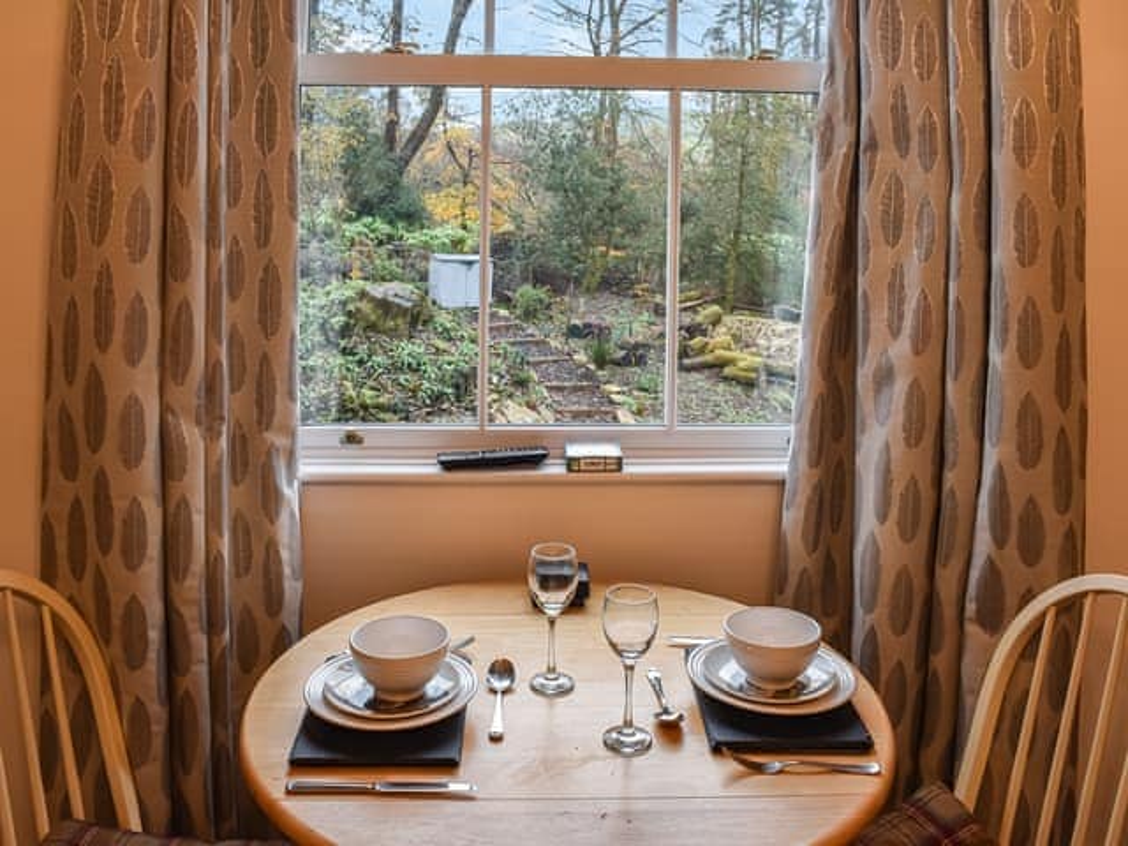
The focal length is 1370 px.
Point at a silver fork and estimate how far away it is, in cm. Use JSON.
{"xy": [804, 765], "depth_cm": 170.5}
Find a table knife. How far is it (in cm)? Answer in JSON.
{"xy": [381, 786], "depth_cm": 165.1}
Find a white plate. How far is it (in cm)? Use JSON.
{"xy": [388, 723], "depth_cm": 173.4}
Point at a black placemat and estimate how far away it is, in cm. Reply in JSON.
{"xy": [783, 728], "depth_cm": 176.0}
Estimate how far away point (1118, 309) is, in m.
2.262
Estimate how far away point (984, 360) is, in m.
2.196
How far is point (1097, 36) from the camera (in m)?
2.213
